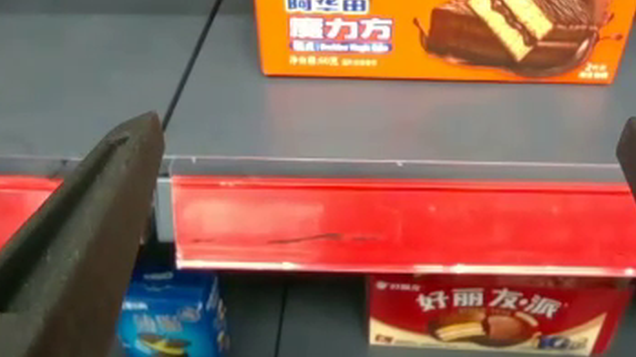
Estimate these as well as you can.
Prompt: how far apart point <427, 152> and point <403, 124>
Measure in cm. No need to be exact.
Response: about 2 centimeters

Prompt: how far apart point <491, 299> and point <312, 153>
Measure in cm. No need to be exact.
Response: about 41 centimeters

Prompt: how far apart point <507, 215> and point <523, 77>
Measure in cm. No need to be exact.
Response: about 8 centimeters

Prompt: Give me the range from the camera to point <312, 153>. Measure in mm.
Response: about 259 millimeters

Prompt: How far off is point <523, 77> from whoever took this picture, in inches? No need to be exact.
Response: about 12 inches

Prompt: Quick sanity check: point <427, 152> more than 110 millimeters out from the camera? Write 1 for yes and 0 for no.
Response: 1

